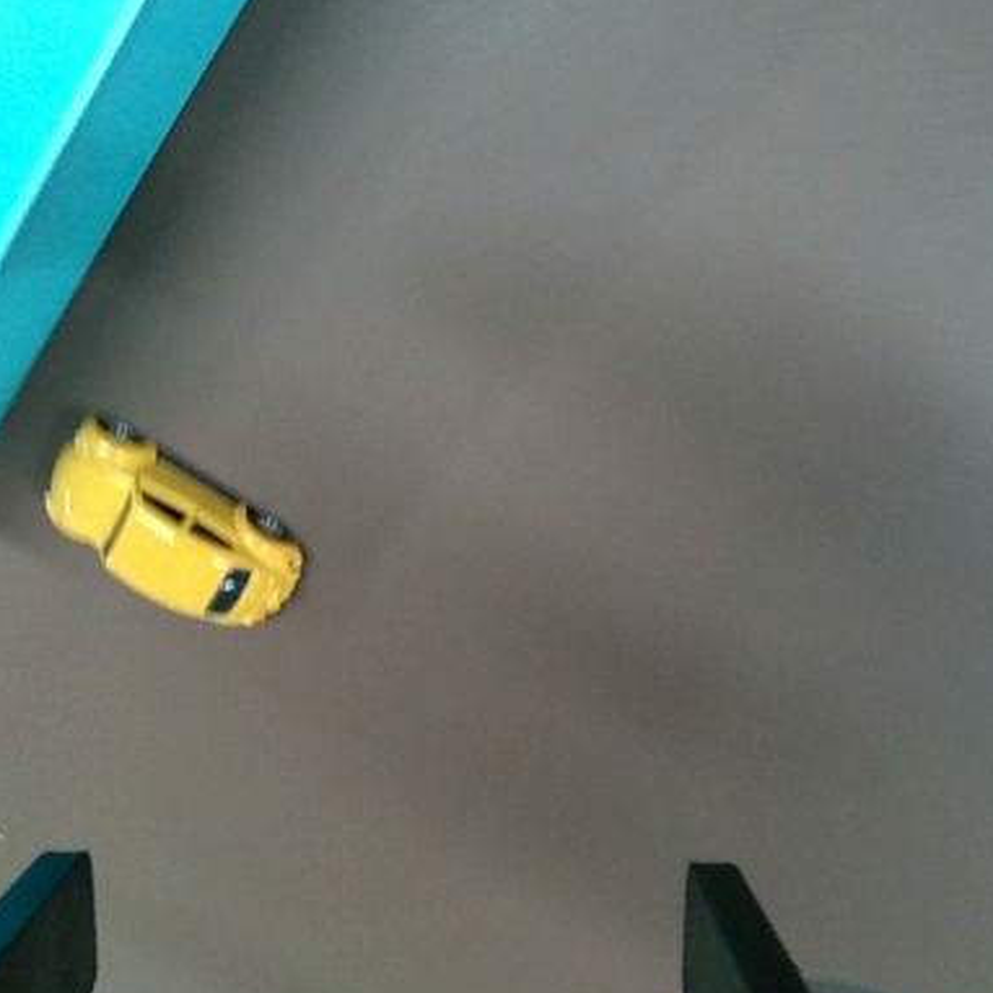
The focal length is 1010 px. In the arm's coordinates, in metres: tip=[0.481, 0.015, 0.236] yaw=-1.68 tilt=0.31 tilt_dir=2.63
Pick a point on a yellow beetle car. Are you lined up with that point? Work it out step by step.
Yellow beetle car: at (206, 553)
Going straight down, the gripper lands at: (504, 467)
Error right in the picture ≈ -0.113 m
Error up in the picture ≈ -0.027 m
Picture right, in the arm's axes = (cos(yaw), sin(yaw)) = (cos(-1.68), sin(-1.68)) = (-0.109, -0.994)
Picture up, in the arm's axes = (-sin(yaw), cos(yaw)) = (0.994, -0.109)
Move = error right * picture right + error up * picture up = -0.113 * (-0.109, -0.994) + (-0.027) * (0.994, -0.109) = (-0.015, 0.115) m
New position = tip + move = (0.481, 0.015) + (-0.015, 0.115) = (0.466, 0.130) m
Distance to move = sqrt((-0.015)^2 + 0.115^2) = 0.116 m
Lined up (within 0.02 m)? 0.116 >= 0.02, so no
